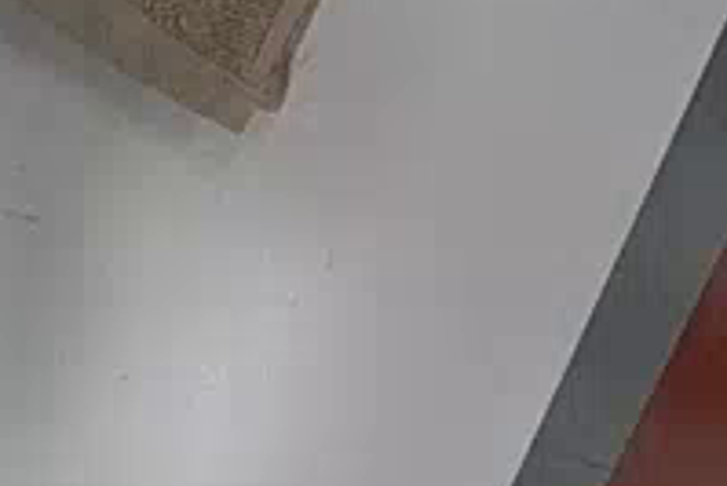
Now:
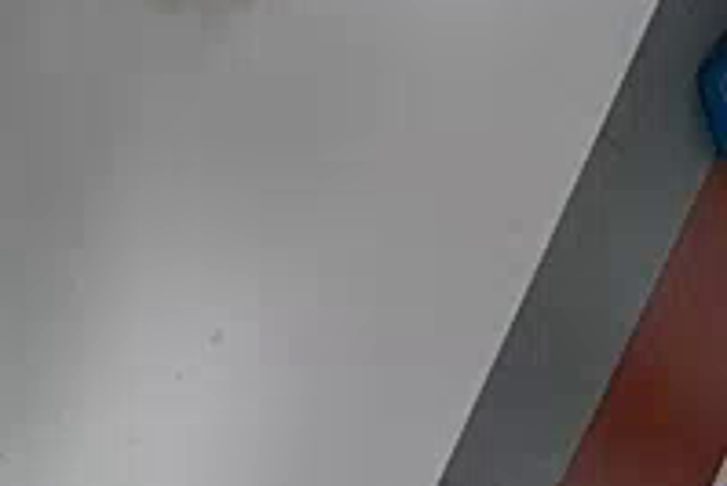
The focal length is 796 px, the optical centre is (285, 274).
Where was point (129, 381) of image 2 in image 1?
[248, 321]
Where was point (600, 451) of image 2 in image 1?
[672, 405]
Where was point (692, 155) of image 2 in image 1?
out of view
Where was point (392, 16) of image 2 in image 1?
out of view
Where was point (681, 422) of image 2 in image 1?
out of view
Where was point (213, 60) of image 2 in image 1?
out of view
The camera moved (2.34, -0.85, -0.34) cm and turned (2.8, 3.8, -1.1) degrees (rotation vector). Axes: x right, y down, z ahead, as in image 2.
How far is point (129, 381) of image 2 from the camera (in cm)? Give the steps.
In image 1: (248, 321)
Lens distortion: small
Corrected for the turn = (248, 321) rotated by (-2.8, -3.8, 1.1) degrees = (193, 359)
Parallax in x = 193 - 129 = 64 px
Pixels from centre = 193 - 285 = -92 px
Depth = (focal length · move right - pixels from centre · move ahead) / parallax = (796 · 2.34 - (-92) · (-0.34)) / 64 = (1862.64 - 31.28) / 64 = 1831.36 / 64 = 28.6 cm
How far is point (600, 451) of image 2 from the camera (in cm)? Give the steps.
In image 1: (672, 405)
Lens distortion: small
Corrected for the turn = (672, 405) rotated by (-2.8, -3.8, 1.1) degrees = (609, 448)
Parallax in x = 609 - 600 = 9 px, too small to triangulate
Depth by eye ≈ 205.4 cm
